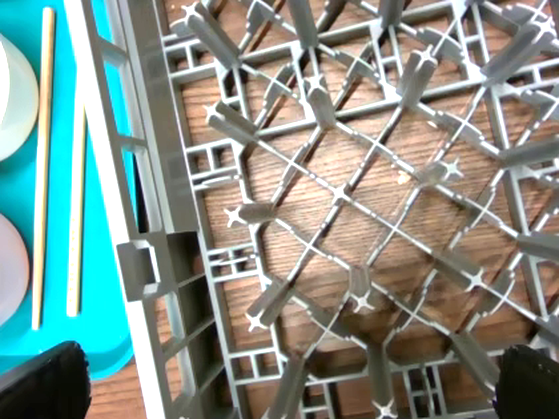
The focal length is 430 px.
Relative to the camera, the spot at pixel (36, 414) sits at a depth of 7.8 centimeters.
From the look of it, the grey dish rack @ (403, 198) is 28.2 centimeters from the camera.
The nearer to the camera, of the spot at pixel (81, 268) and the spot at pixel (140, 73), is the spot at pixel (140, 73).
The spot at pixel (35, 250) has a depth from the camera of 32.5 centimeters.
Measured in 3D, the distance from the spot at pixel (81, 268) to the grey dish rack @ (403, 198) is 23.8 centimeters.
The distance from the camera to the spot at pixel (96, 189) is 32.1 centimeters.
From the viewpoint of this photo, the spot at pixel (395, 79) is 27.6 centimeters away.
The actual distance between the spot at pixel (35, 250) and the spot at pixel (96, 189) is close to 6.5 centimeters.
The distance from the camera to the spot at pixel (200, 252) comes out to 29.7 centimeters.
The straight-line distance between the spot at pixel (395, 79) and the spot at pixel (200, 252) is 17.3 centimeters.
